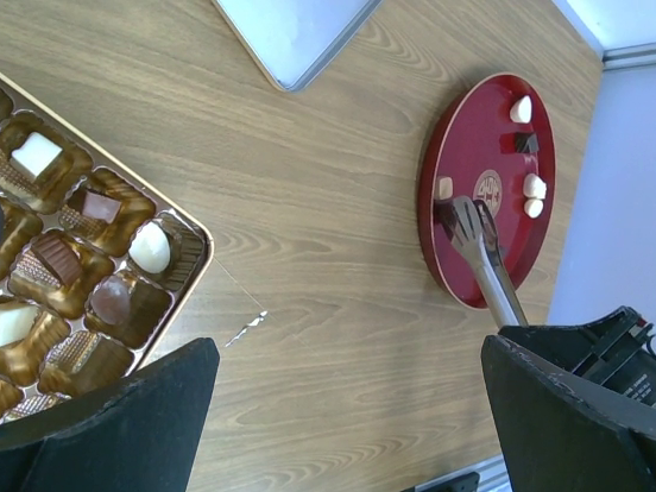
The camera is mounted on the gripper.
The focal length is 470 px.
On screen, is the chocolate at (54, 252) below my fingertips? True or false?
False

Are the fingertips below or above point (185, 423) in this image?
Above

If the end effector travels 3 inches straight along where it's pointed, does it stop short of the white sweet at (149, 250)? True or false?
True

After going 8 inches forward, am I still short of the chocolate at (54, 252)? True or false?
False

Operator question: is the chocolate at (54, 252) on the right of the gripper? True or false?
False

